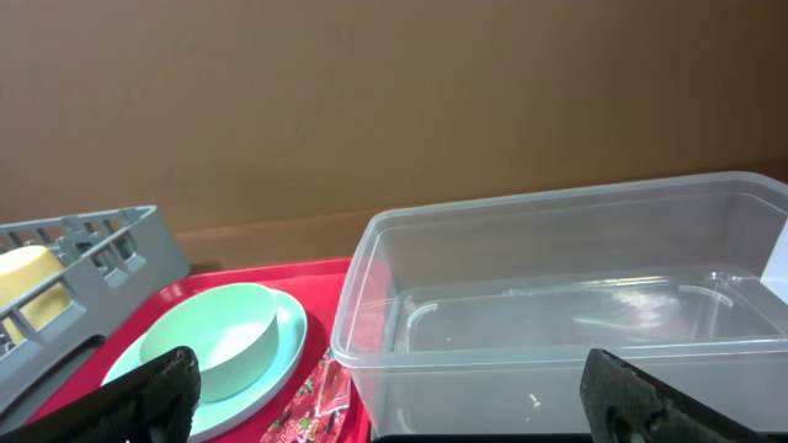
In order to align with the red tray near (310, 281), should the arm translate left or right?
A) right B) left
-> B)
If I wanted my jaws lined up with the plate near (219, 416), how far would I slide sideways?
A) 13 cm to the right B) 13 cm to the left
-> B)
What distance is the plate from the camera at?
A) 7 cm B) 30 cm C) 14 cm
-> B)
